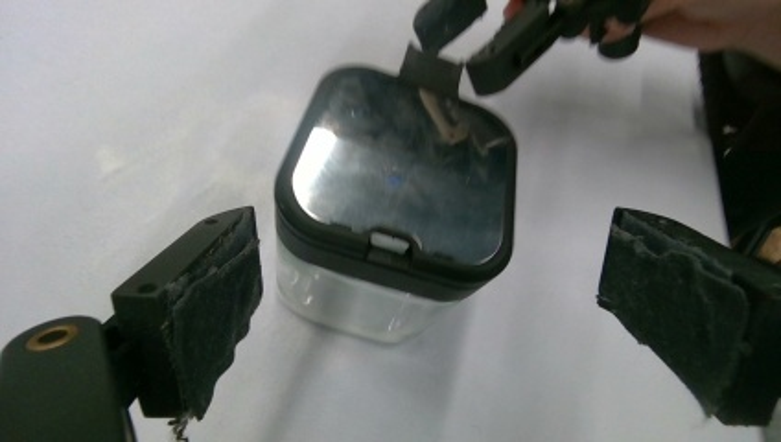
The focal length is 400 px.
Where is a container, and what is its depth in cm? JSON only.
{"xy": [396, 194], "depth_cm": 12.2}
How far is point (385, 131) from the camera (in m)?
0.133
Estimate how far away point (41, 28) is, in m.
0.227
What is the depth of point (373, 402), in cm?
17.2
